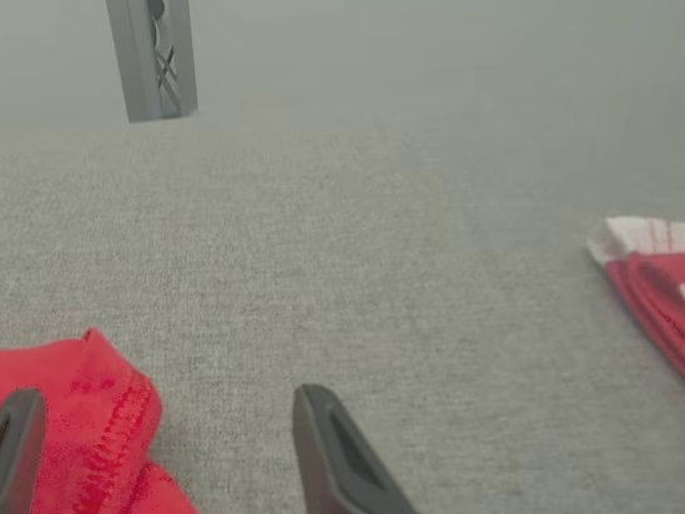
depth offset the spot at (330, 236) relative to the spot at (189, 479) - 86 mm
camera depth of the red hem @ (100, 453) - 119 mm
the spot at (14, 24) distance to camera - 529 mm
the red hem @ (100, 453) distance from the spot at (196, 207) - 130 mm
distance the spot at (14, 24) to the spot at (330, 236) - 470 mm
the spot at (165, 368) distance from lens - 162 mm
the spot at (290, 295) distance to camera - 192 mm
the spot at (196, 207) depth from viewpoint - 234 mm
